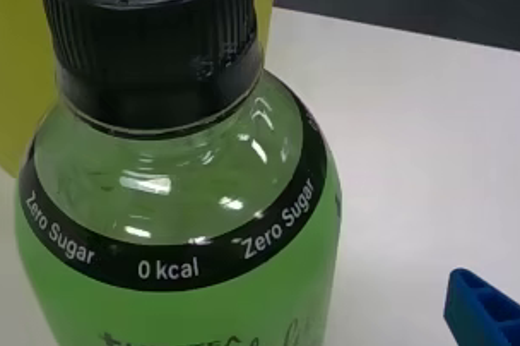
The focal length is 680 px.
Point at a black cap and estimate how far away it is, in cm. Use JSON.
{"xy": [142, 14], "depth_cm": 8.3}
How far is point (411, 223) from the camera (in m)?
0.30
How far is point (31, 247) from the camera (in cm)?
11.4
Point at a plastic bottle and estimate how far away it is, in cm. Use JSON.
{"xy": [183, 235], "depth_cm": 10.2}
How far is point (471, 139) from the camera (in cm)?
33.2
